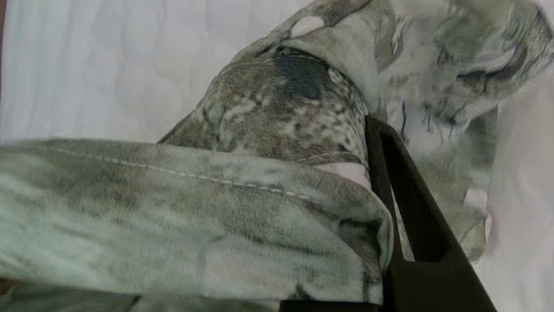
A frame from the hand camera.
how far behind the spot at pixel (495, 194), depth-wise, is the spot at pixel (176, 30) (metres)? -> about 0.220 m
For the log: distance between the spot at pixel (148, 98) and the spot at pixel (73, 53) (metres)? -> about 0.189 m
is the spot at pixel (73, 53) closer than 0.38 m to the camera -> no
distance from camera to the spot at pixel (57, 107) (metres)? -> about 0.668 m
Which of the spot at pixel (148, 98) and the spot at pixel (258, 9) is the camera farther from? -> the spot at pixel (148, 98)
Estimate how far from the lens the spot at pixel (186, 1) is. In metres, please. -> about 0.459 m
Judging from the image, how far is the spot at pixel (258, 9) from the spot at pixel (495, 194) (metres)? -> about 0.259 m
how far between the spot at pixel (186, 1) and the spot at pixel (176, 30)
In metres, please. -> about 0.034 m
